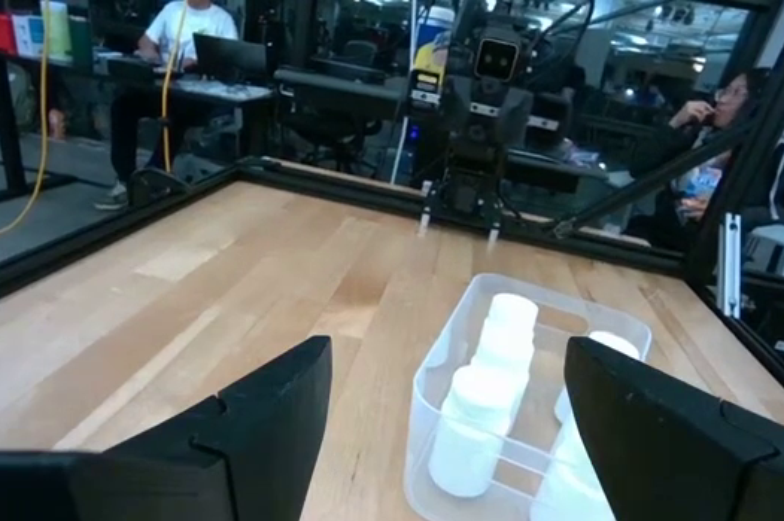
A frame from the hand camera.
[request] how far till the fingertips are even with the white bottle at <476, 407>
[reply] 13.1 cm.
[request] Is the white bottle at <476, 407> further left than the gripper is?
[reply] Nope.
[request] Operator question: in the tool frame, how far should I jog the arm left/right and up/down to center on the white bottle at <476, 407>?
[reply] 3.5 cm right / 10.7 cm down.
